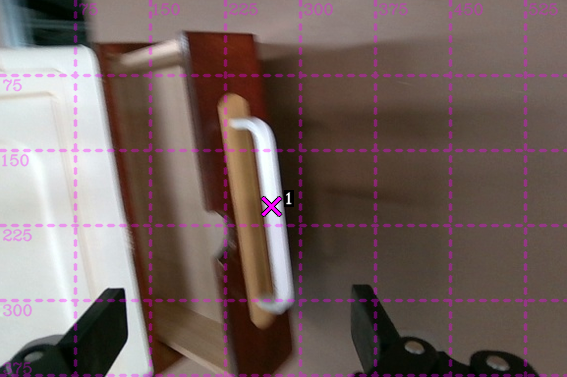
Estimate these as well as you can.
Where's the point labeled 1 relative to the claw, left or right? Right.
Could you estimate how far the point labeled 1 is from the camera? 12.1 inches.
